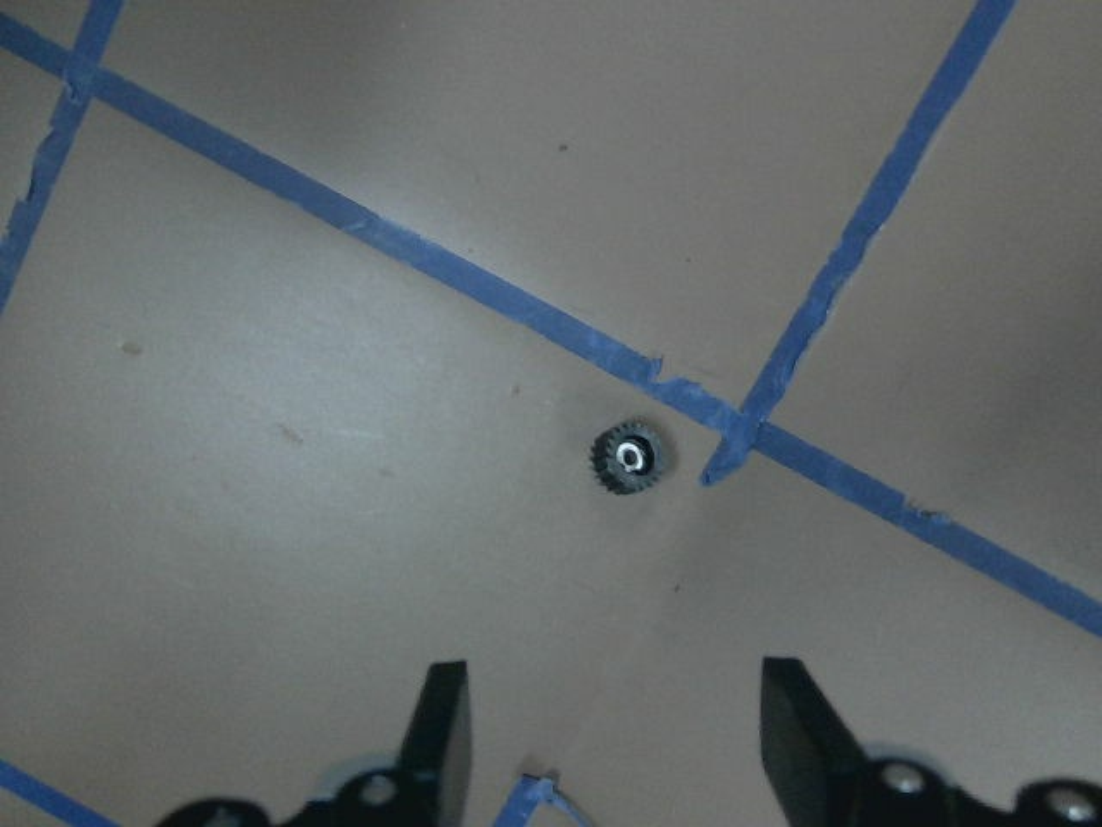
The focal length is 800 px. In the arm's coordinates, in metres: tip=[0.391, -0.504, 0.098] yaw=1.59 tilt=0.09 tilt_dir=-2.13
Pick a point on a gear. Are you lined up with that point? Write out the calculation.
Gear: pixel (629, 464)
Where the gripper would land: (615, 567)
Error right in the picture ≈ 0.005 m
Error up in the picture ≈ 0.035 m
Picture right, in the arm's axes = (cos(yaw), sin(yaw)) = (cos(1.59), sin(1.59)) = (-0.019, 1.000)
Picture up, in the arm's axes = (-sin(yaw), cos(yaw)) = (-1.000, -0.019)
Move = error right × picture right + error up × picture up = 0.005 × (-0.019, 1.000) + 0.035 × (-1.000, -0.019) = (-0.035, 0.004) m
Goal = tip + move = (0.391, -0.504) + (-0.035, 0.004) = (0.356, -0.500) m
Distance to move = √((-0.035)² + 0.004²) = 0.035 m
Lined up (within 0.02 m)? 0.035 ≥ 0.02, so no
